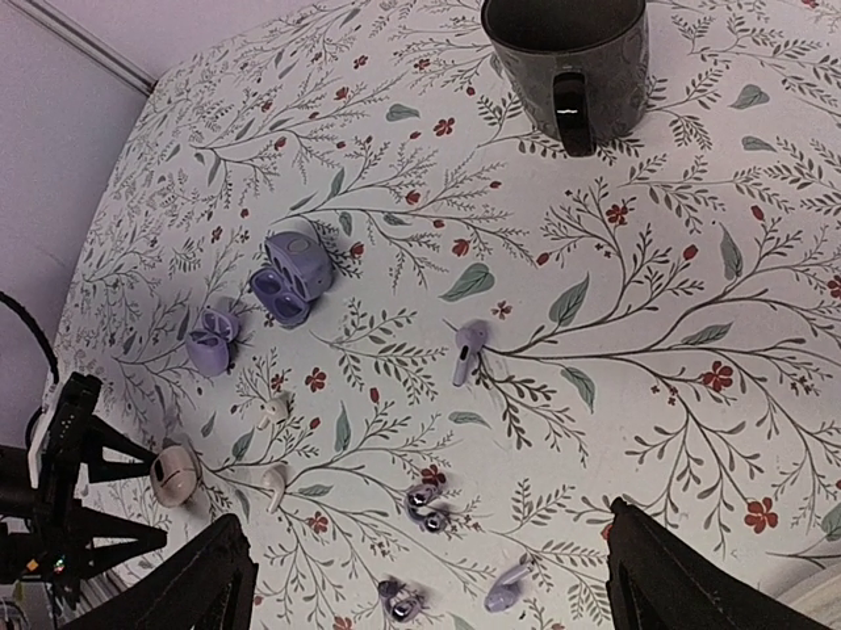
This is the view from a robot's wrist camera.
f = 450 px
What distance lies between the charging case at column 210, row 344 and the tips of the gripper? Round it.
0.28 metres.
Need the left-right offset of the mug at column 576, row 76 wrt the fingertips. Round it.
Right by 0.07 metres.
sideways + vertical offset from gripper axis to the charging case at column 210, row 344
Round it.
Left by 0.17 metres; down by 0.07 metres.
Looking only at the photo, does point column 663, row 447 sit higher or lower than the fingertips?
Higher.
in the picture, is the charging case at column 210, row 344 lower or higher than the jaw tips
Higher.
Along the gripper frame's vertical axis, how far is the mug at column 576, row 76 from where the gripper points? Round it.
Up by 0.11 metres.
